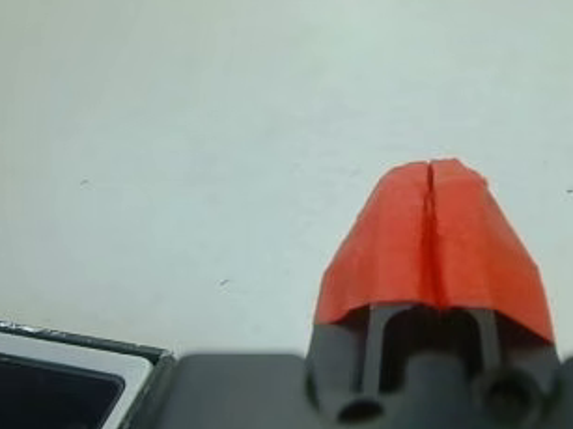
Prompt: Estimate the real-world distance between the spot at pixel (43, 62) and the spot at pixel (137, 221). (Unit: centimeters) Leave out the unit.
Response: 18.5

Prompt: Does the spot at pixel (137, 221) appear deeper in the image than the spot at pixel (448, 30)?
Response: Nope

Prompt: Need depth of the spot at pixel (146, 187) from the camera. (Unit: centimeters) Leave out the unit.
Response: 28.7

Prompt: i need the depth for the spot at pixel (265, 101)
(Unit: centimeters) Leave out the unit.
Response: 32.1

Prompt: Say how far the spot at pixel (265, 101) is from the spot at pixel (146, 187). (Unit: centimeters) Leave out the unit.
Response: 8.0

Prompt: Taking depth into account, what's the distance between the spot at pixel (155, 249) and the spot at pixel (448, 30)? (Unit: centimeters) Leave out the unit.
Response: 21.9

Prompt: How far into the scene is the spot at pixel (293, 228), counting from the camera? (Unit: centimeters) Leave out the unit.
Response: 24.5

